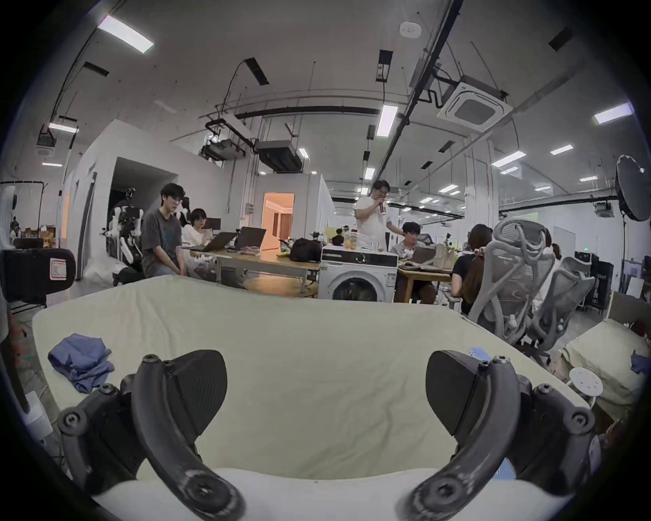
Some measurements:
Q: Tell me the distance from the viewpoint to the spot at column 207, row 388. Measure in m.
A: 0.073
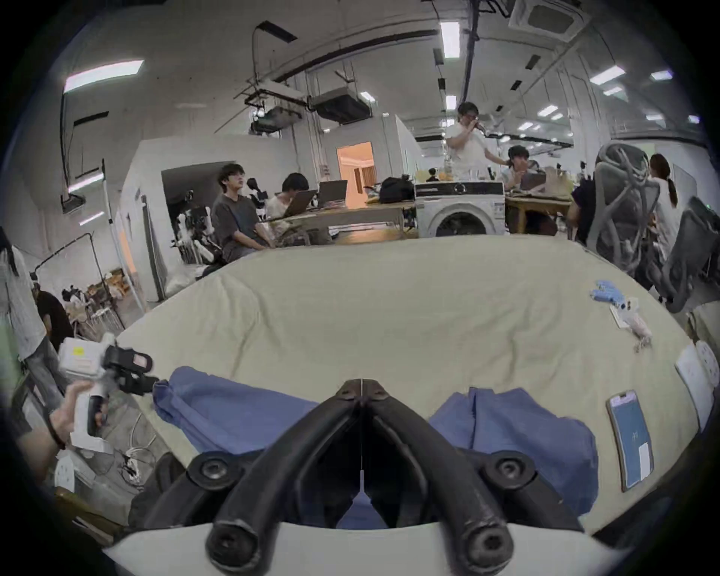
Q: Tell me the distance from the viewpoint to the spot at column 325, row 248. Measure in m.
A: 1.166
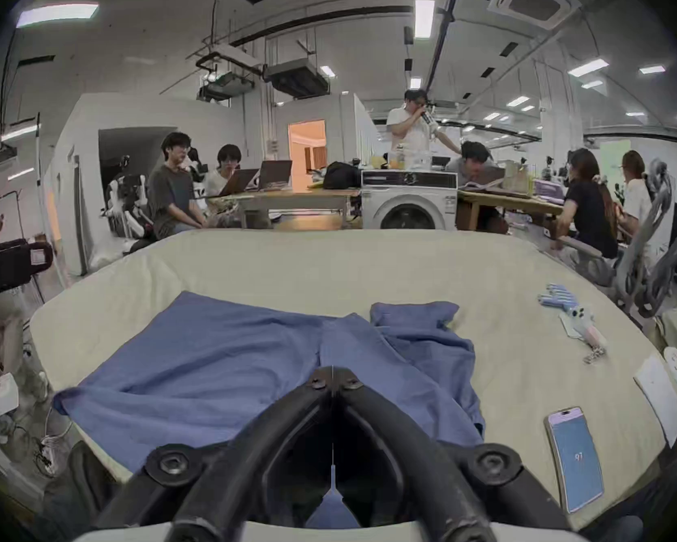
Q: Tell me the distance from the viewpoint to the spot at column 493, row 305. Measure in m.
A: 0.429
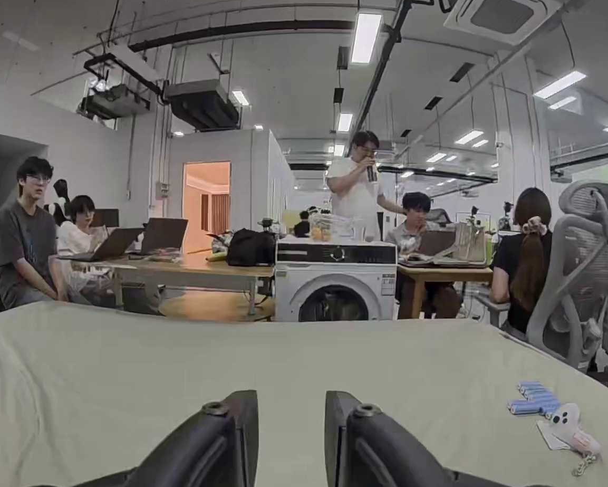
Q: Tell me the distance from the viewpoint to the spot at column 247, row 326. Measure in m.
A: 1.037
